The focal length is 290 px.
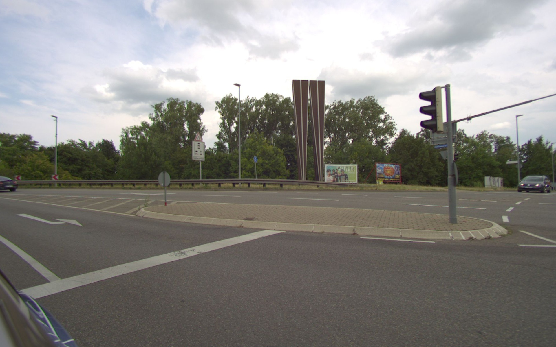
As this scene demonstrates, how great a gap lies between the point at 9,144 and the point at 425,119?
64.5 meters

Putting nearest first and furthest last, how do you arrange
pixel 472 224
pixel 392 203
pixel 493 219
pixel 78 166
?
1. pixel 472 224
2. pixel 493 219
3. pixel 392 203
4. pixel 78 166

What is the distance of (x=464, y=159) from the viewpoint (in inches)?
2679

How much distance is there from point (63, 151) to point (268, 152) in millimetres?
38811

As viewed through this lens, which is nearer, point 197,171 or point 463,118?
point 463,118

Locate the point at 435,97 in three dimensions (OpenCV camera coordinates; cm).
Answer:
(414, -186, 740)

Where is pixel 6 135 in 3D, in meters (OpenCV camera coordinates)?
(-46.83, -6.30, 50.63)

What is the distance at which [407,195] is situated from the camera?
16776 mm

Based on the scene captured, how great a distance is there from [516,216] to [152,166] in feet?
208

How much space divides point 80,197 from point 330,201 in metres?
15.4

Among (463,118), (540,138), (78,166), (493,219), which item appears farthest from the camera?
(540,138)

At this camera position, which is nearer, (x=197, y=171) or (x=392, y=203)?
(x=392, y=203)

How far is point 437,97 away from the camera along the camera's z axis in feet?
24.2

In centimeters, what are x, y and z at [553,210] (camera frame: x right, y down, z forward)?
(1000, 134, 1032)

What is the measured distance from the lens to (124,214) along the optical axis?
10043mm

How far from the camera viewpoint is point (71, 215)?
10049 millimetres

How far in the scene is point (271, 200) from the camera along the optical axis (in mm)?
14602

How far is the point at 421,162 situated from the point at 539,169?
2589 cm

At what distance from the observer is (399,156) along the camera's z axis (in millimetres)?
70233

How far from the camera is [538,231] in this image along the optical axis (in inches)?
268

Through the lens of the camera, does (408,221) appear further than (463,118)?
No

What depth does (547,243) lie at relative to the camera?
18.7 ft

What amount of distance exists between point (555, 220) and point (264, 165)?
56.1 meters
